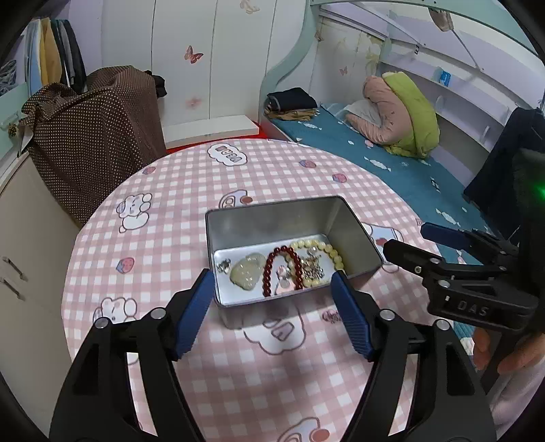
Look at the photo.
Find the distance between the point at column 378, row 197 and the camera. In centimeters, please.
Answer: ~34.2 cm
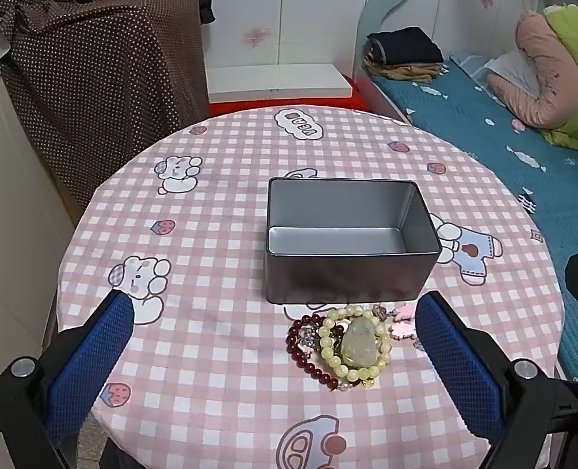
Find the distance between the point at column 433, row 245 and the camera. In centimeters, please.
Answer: ~28.5 cm
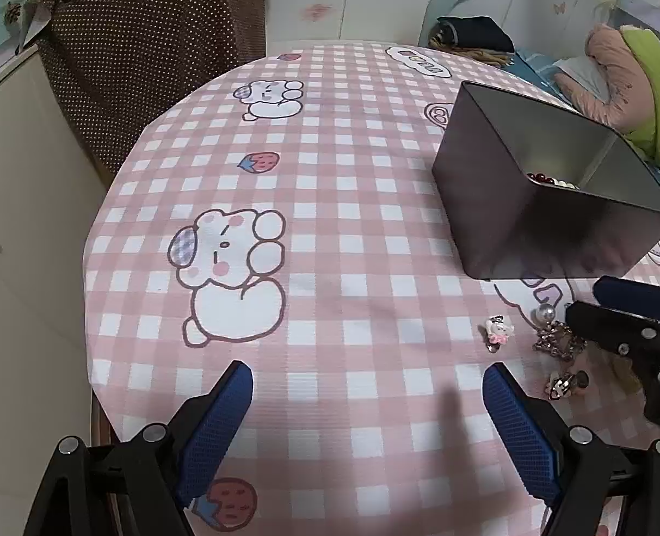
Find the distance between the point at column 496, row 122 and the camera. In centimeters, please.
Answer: ~18.1 cm
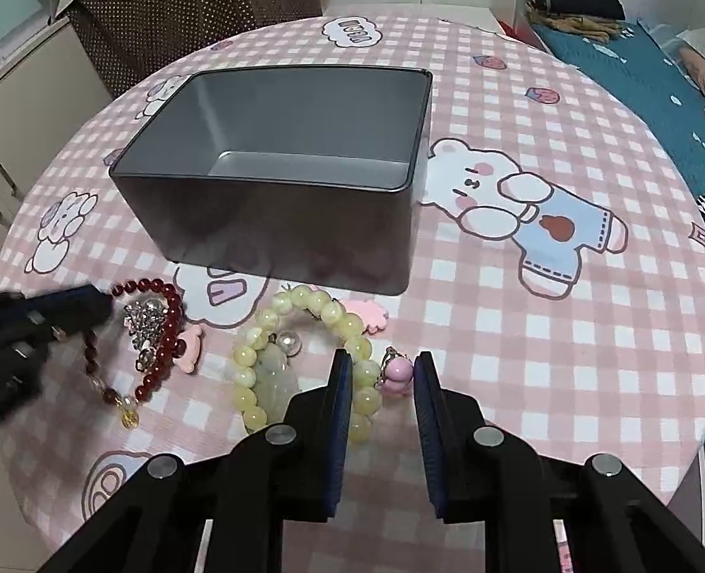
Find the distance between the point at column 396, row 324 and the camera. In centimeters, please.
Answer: ~17.7 cm
